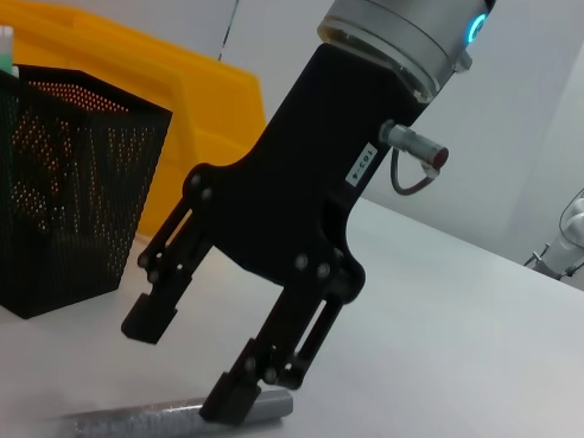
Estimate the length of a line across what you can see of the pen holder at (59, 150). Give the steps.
Physical span ≈ 13.9 cm
Opposite edges: (8, 307), (81, 73)
Span in pixels = √((81 − 8)² + (307 − 73)²) = 245 px
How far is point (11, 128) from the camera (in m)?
0.353
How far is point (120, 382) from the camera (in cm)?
33.4
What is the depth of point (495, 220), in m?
0.851
